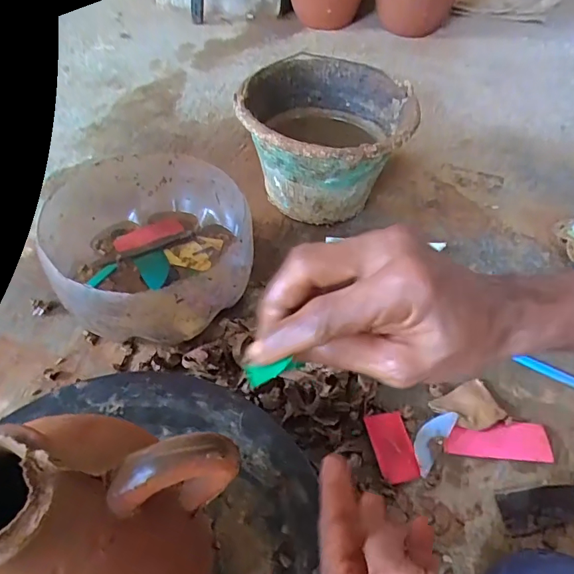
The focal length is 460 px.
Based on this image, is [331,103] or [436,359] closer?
[436,359]

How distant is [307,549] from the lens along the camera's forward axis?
0.344 m

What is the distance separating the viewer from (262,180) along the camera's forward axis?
2.486ft

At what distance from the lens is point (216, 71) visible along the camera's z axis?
114.2 centimetres

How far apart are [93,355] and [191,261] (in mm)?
169

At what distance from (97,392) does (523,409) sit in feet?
1.475

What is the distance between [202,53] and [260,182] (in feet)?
1.919

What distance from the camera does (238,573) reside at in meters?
0.334

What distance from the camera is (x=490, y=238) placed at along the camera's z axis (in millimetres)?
701

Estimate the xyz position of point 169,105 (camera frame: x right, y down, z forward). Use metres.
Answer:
(-0.239, -0.368, 0.934)

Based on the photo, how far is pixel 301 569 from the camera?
336mm

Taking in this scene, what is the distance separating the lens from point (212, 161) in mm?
809

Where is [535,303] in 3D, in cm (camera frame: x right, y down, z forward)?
(13.9, 1.0, 25.9)

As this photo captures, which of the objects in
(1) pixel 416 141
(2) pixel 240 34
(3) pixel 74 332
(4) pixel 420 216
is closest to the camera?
(3) pixel 74 332

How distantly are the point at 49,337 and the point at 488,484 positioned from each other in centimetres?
52.3

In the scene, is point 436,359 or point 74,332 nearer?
point 436,359

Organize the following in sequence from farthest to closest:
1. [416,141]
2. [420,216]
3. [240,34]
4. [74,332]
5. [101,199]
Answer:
1. [240,34]
2. [416,141]
3. [420,216]
4. [101,199]
5. [74,332]

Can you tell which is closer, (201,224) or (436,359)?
(436,359)

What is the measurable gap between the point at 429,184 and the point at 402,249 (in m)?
0.615

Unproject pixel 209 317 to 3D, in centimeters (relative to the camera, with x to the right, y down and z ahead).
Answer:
(-8.8, 3.4, 52.5)

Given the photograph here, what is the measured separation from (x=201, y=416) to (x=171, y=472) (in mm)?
195

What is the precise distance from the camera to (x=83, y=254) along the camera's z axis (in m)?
0.611

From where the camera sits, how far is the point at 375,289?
220mm
